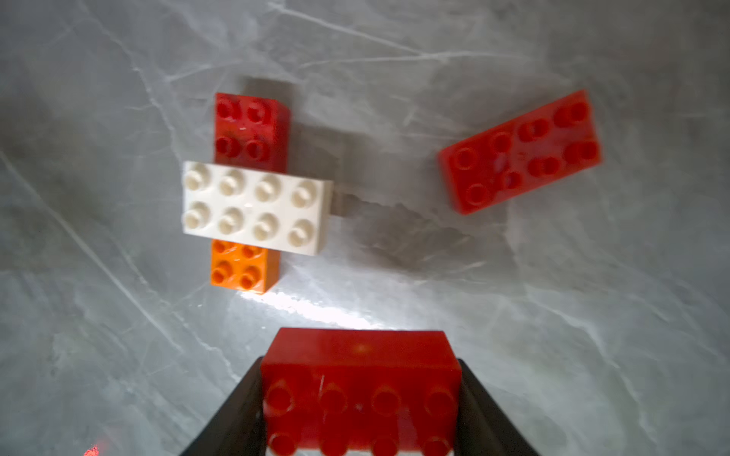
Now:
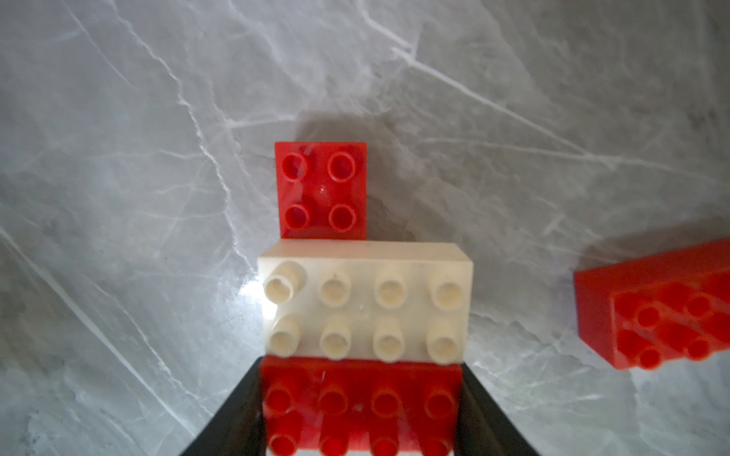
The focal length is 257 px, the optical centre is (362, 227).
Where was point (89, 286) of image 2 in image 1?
[86, 220]
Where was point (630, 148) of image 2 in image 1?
[454, 44]
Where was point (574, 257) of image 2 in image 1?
[432, 140]
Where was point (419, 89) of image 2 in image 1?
[291, 29]
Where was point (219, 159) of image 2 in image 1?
[163, 106]
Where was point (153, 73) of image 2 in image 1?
[114, 51]
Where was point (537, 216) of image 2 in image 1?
[396, 111]
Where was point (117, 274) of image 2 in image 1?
[104, 207]
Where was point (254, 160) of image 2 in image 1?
[186, 103]
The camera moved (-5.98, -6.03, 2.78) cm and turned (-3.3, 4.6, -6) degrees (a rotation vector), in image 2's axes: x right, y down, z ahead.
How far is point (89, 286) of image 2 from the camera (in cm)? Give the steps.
Match in image 1: (86, 220)
Lens distortion: small
Without the rotation = (86, 220) rotated by (3.3, -4.6, 6) degrees = (38, 171)
Parallax in y = 171 - 286 = -115 px
Pixels from centre = 171 - 227 = -56 px
Depth = (focal length * move down - pixels from centre * move ahead) / parallax = (257 * (-6.03) - (-56) * 2.78) / (-115) = (-1549.71 - (-155.68)) / (-115) = -1394.03 / (-115) = 12.1 cm
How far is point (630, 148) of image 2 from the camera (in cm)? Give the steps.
Match in image 1: (454, 44)
Lens distortion: small, but non-square pixels can throw off triangulation
Estimated depth: about 10.1 cm
